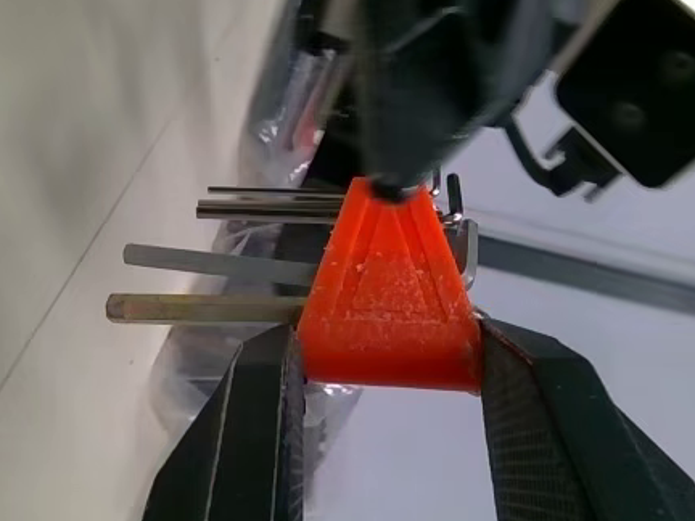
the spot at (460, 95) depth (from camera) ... 3.5 inches
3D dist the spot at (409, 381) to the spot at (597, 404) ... 1.2 inches
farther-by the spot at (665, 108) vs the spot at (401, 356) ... 2.5 inches
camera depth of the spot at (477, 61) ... 3.3 inches
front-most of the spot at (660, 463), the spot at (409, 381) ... The spot at (660, 463)
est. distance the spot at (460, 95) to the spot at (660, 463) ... 2.0 inches
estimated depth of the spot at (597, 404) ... 2.9 inches
